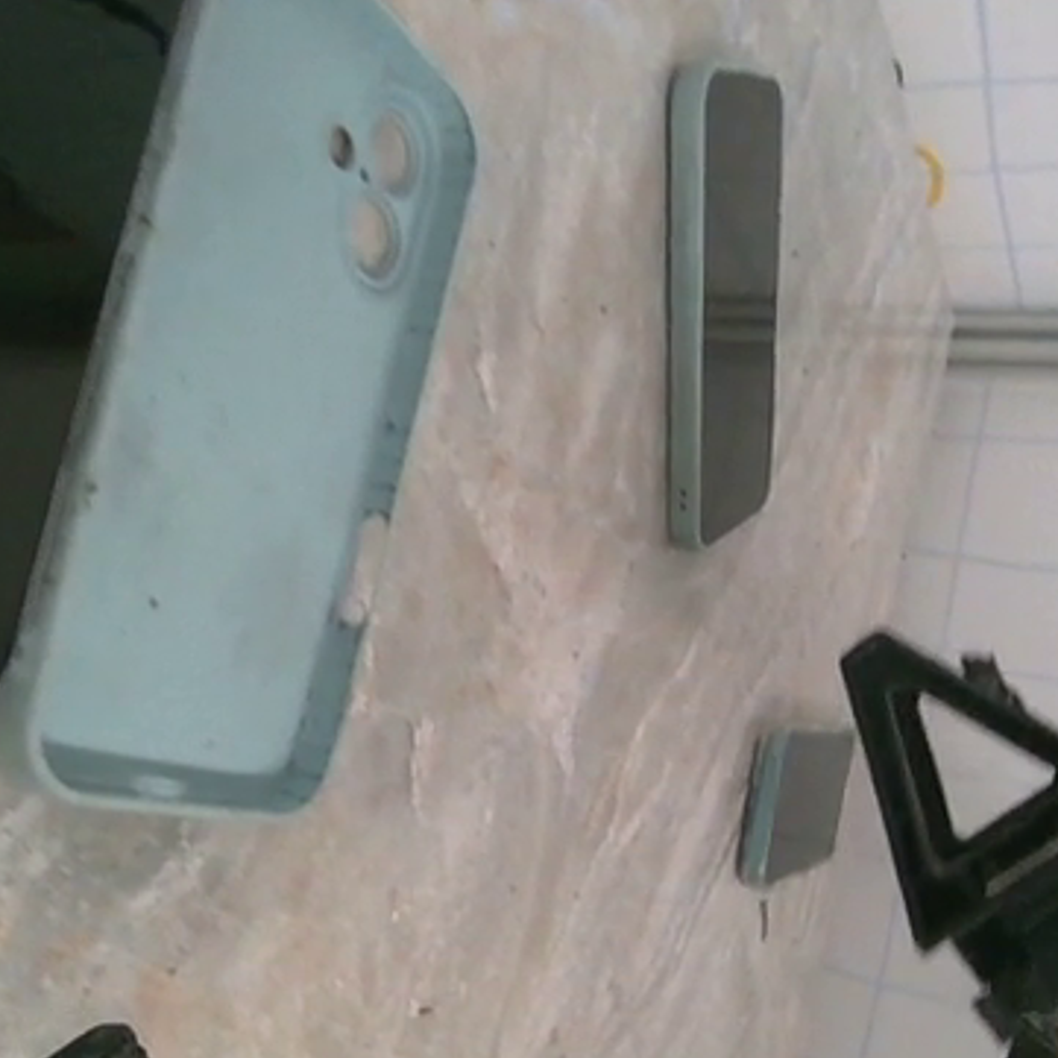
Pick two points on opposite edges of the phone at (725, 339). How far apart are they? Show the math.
Real size ~ 14.6 cm
Opposite edges: (725, 65), (725, 534)
Size in the image = 534 - 65 = 469 px
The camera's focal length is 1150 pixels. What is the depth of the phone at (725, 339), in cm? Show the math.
Distance = focal length * real size / size in the image = 1150 * 14.6 / 469 = 35.8 cm
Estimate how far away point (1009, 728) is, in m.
0.274
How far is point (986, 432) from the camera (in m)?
0.797
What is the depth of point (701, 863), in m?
0.469
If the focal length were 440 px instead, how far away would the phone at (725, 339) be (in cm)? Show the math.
Distance = focal length * real size / size in the image = 440 * 14.6 / 469 = 13.7 cm
